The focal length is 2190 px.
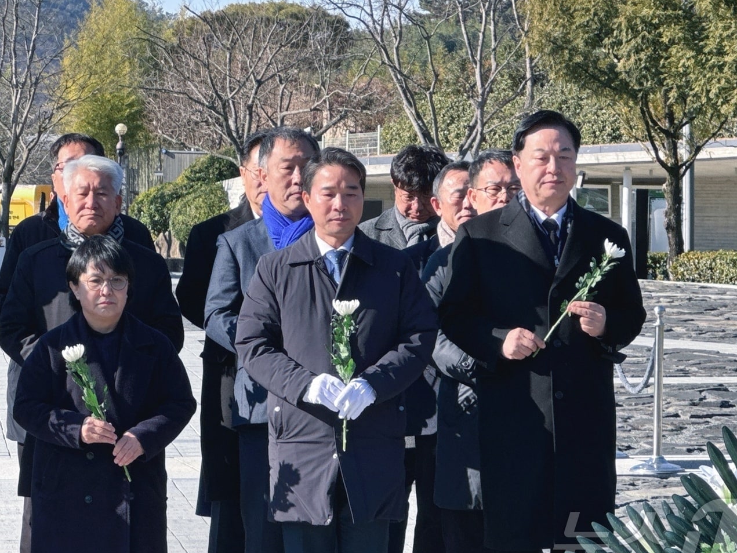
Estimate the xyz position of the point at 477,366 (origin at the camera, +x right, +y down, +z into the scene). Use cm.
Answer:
(39, 32, 779)

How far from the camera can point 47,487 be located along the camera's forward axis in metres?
7.66

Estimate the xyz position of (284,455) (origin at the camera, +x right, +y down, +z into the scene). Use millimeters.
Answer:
(-285, 609, 7443)

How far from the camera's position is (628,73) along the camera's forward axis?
48.8 metres

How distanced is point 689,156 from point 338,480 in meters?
47.8

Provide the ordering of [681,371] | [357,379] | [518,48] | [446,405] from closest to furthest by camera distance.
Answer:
[357,379], [446,405], [681,371], [518,48]

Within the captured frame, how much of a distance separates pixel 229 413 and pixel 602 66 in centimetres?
4215

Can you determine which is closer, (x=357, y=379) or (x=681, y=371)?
(x=357, y=379)

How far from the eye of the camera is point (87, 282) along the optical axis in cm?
774

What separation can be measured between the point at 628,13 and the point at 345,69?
32779mm

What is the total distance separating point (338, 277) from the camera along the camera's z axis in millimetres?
7690

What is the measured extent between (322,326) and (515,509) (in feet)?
2.97

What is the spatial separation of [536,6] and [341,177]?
38.1 meters

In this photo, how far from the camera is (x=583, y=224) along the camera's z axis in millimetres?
7717

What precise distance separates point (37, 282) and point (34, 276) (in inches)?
1.1

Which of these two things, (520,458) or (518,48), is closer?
(520,458)

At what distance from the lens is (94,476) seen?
7.62 m

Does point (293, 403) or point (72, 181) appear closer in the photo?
point (293, 403)

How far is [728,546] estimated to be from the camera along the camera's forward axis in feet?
12.6

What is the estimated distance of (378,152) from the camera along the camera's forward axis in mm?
77600

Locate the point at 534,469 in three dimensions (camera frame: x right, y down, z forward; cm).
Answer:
(57, 66, 745)

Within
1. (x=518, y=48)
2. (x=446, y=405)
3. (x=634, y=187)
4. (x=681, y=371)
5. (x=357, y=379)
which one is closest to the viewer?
(x=357, y=379)

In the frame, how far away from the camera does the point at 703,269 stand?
50320 mm
